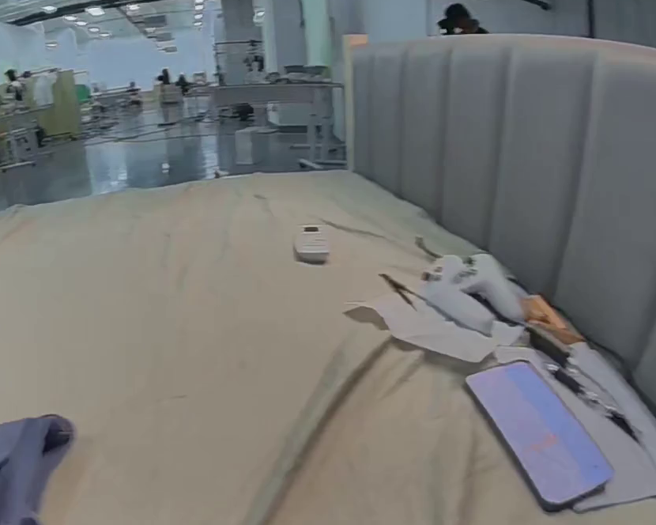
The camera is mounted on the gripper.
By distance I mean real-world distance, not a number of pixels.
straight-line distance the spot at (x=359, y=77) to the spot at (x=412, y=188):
37.3 centimeters
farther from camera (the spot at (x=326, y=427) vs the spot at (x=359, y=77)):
the spot at (x=359, y=77)
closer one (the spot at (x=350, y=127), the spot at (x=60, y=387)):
the spot at (x=60, y=387)
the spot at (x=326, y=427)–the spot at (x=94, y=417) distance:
20.3 centimeters
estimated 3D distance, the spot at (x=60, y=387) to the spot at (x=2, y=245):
54.5 centimeters
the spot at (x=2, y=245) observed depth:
71.9 centimeters
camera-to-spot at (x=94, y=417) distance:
33.2 centimeters
